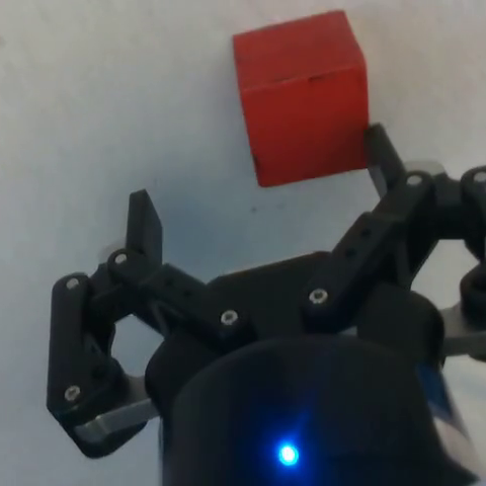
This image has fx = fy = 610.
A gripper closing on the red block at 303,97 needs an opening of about 4.7cm.
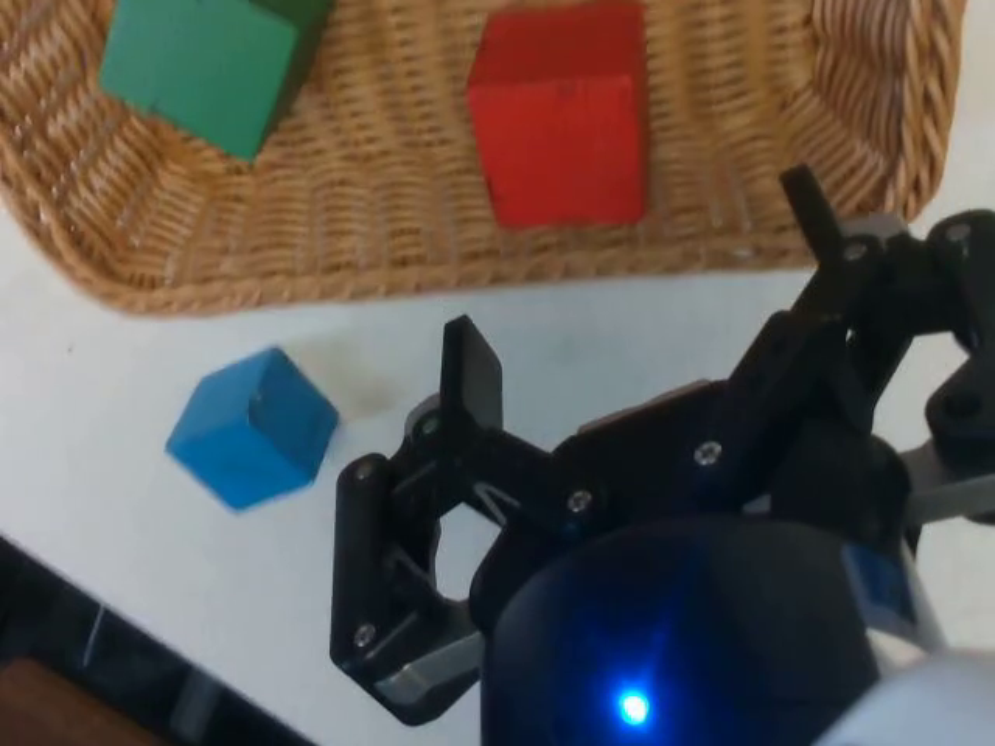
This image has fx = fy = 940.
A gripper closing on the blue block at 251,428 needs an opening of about 6.6cm.
